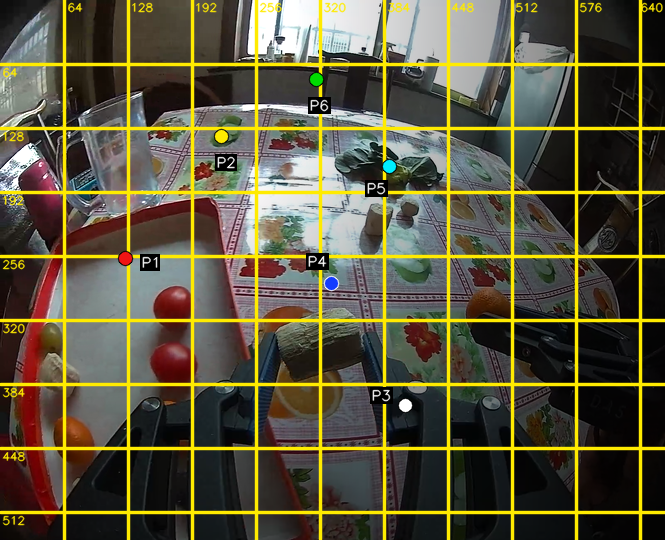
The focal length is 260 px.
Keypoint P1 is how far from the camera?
Approximately 21.1 centimeters
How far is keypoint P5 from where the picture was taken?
Approximately 34.5 centimeters
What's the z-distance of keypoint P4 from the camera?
Approximately 23.0 centimeters
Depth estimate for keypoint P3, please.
Approximately 7.3 centimeters
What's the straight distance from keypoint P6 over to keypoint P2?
Approximately 118.4 centimeters
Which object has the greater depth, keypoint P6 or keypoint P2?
Keypoint P6
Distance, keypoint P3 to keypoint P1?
Approximately 27.5 centimeters
